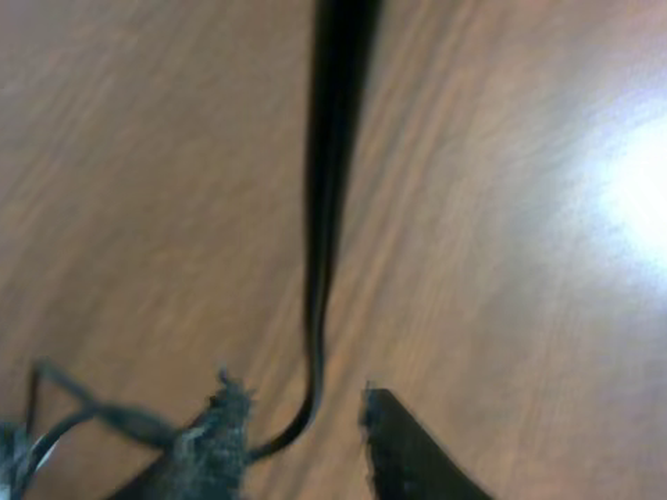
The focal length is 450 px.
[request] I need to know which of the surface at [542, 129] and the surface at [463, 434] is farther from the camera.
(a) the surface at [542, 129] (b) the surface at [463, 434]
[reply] a
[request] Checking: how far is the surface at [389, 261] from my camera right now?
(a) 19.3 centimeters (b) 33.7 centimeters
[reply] a
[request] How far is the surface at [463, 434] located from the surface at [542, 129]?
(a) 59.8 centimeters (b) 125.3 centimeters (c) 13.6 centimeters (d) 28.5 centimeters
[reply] c
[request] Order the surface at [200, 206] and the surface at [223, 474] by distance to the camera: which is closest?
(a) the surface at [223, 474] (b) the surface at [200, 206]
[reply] a
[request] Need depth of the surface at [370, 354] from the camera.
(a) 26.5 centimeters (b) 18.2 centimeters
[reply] b
